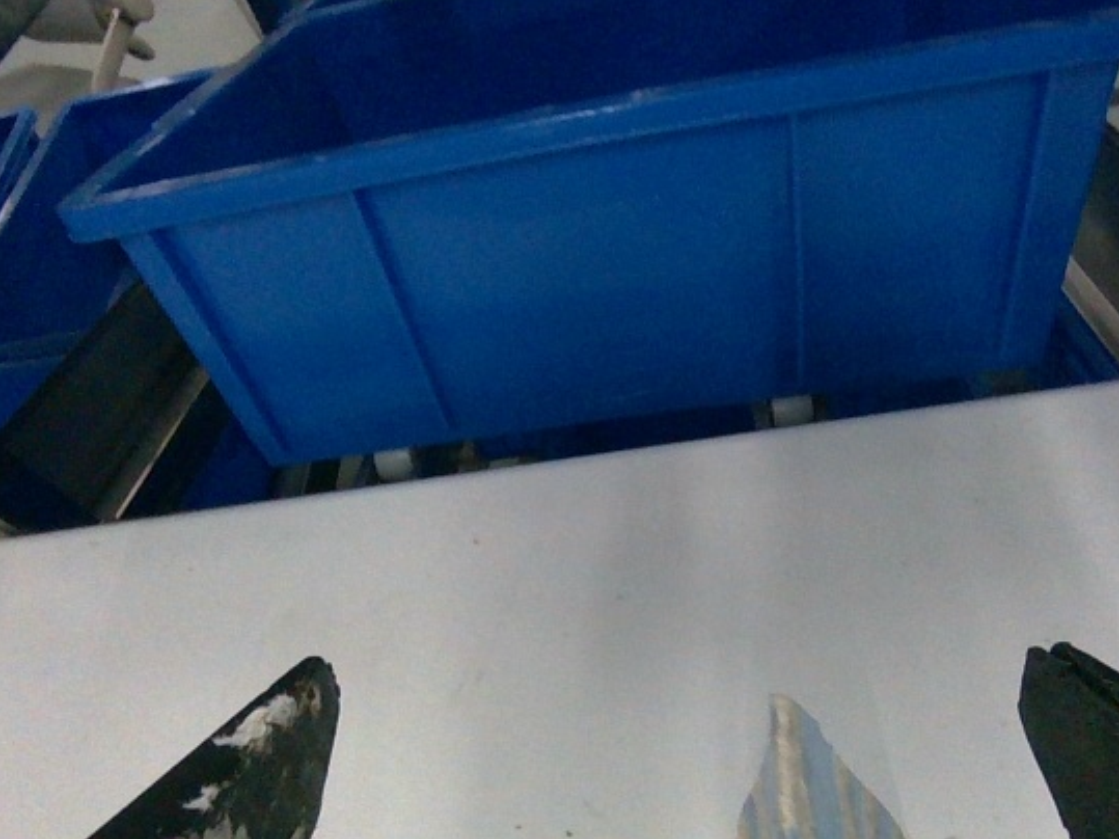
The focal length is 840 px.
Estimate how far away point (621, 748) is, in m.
0.299
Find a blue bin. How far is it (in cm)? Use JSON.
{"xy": [507, 204], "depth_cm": 36.6}
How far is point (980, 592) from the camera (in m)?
0.311
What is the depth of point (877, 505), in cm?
33.8
